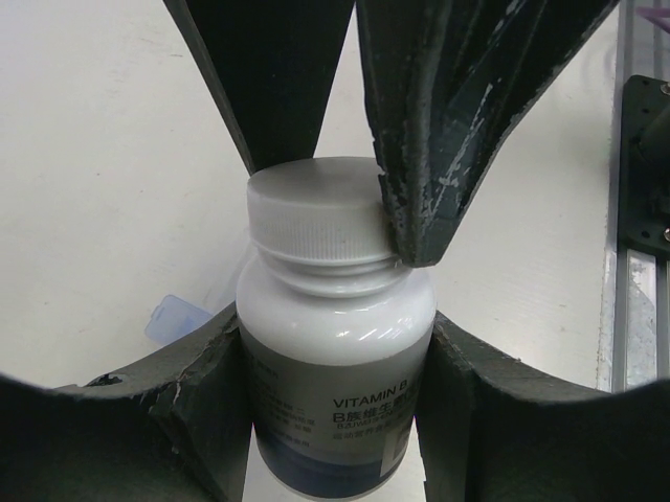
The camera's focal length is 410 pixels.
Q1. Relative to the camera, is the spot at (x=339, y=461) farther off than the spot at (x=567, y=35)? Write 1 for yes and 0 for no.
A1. 1

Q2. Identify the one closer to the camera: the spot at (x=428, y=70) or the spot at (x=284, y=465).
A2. The spot at (x=428, y=70).

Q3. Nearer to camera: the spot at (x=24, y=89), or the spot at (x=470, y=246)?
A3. The spot at (x=470, y=246).

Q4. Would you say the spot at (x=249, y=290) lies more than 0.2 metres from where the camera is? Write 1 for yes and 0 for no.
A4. 0

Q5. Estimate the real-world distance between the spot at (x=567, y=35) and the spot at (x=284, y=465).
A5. 0.111 metres.

